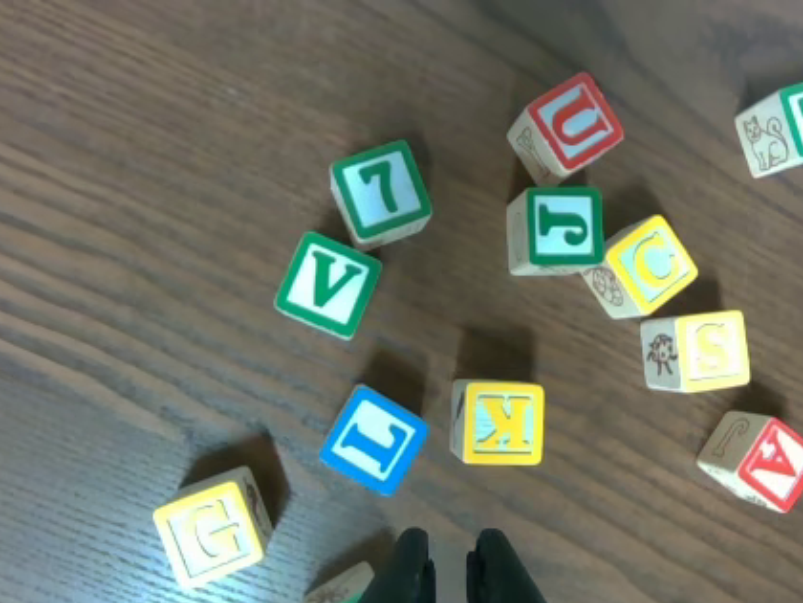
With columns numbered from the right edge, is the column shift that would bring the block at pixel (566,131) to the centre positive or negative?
positive
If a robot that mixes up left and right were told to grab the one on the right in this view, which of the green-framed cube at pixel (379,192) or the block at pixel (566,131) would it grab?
the green-framed cube
